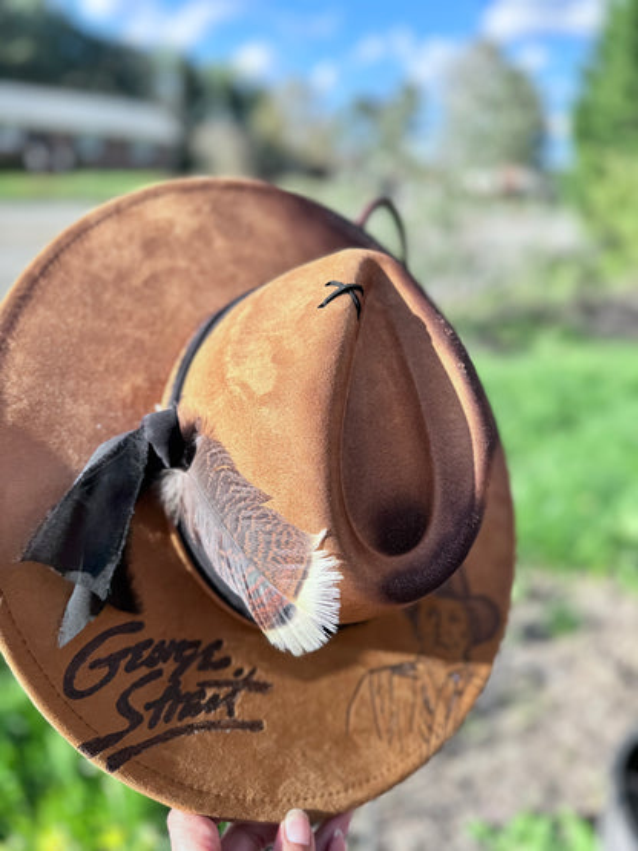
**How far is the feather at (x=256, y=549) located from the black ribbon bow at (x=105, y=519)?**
8.1 centimetres.

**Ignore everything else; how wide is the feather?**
4.2 centimetres.

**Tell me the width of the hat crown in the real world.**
17.0 centimetres.

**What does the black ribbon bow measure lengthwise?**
12.4 centimetres.

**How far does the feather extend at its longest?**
10.6 centimetres.

